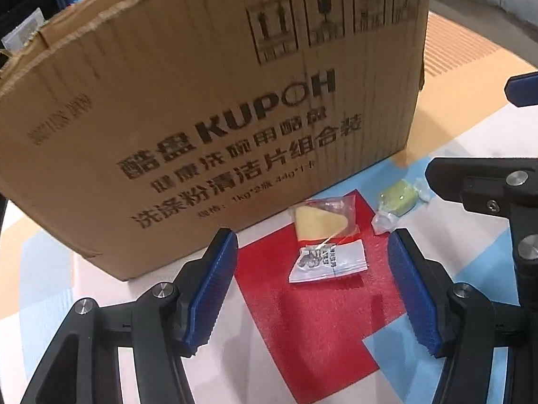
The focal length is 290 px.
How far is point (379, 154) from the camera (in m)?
0.197
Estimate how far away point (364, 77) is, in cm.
13.8
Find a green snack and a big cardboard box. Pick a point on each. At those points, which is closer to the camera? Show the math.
Green snack: pixel (399, 199), depth ≈ 17.7 cm
Big cardboard box: pixel (251, 70), depth ≈ 10.7 cm
Depths: 10.7 < 17.7
Closer: big cardboard box
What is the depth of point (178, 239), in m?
0.156
